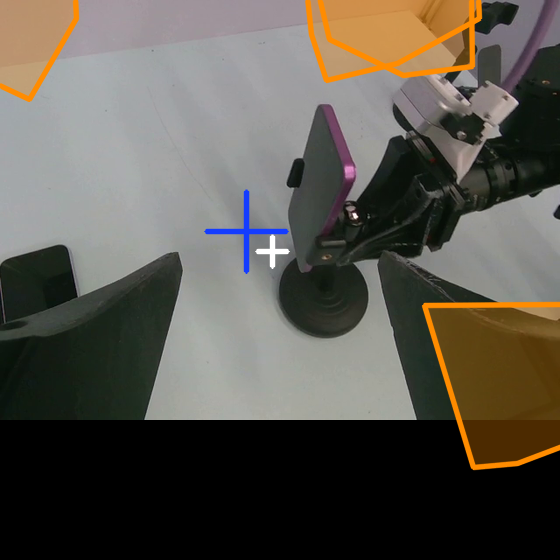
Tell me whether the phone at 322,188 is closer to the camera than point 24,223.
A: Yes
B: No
A
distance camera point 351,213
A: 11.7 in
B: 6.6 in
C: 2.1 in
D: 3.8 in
A
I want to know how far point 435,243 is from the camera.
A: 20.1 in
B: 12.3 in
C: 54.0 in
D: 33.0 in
B
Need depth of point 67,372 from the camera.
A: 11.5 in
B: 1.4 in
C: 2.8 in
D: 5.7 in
C
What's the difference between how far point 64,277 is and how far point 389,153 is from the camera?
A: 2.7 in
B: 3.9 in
B
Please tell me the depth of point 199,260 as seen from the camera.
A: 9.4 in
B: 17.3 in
B
